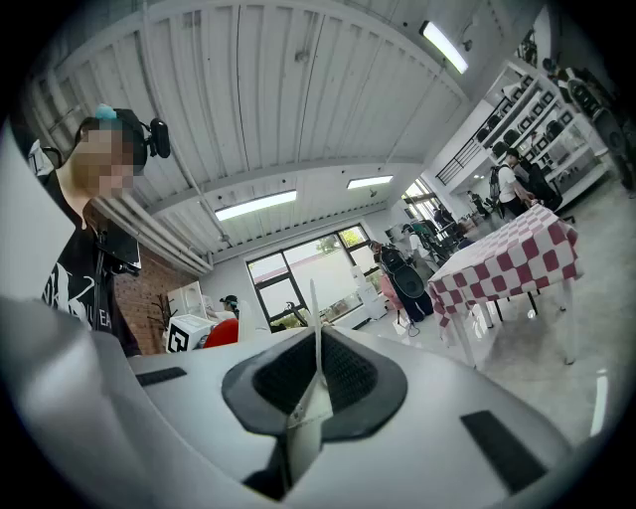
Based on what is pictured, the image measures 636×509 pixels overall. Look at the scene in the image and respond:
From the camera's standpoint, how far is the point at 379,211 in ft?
15.961

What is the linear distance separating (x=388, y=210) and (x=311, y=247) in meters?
3.109

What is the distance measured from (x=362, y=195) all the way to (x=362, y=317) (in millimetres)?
3262

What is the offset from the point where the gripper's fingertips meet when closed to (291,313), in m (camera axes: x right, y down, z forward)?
(-0.658, 1.407, 3.355)

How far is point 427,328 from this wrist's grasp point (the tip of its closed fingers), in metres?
2.270

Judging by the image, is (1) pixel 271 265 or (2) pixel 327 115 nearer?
(2) pixel 327 115

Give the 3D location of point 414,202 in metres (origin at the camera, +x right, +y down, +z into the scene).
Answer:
(4.047, -2.166, 5.539)

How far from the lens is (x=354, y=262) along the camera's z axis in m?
4.298

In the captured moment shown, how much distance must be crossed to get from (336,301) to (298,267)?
133.9 cm

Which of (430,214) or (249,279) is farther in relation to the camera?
(430,214)

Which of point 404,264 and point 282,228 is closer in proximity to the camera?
point 404,264

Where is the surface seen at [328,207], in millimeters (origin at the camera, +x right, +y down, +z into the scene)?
(240, -1191, 3760)

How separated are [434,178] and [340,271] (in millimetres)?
7774

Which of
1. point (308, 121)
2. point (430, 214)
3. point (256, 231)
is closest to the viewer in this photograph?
point (308, 121)

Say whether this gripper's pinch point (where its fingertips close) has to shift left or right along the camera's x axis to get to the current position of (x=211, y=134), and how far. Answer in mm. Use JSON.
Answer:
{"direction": "left", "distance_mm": 1168}

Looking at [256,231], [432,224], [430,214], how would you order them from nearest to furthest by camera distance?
[256,231], [432,224], [430,214]

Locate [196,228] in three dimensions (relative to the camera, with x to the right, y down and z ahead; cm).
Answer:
(-220.8, -45.6, 223.9)

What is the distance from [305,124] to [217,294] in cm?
372.3

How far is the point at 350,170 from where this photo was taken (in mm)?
2769

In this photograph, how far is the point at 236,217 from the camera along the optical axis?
254.5 centimetres

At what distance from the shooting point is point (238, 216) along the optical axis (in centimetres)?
255.7

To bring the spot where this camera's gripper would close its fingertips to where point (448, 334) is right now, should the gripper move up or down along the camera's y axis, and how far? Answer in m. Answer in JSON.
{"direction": "down", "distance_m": 0.501}

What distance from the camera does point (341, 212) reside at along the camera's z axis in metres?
4.322

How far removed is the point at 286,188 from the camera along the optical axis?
2508mm

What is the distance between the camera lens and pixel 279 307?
3473mm

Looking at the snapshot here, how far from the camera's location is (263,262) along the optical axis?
147.50 inches

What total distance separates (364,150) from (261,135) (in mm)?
1850
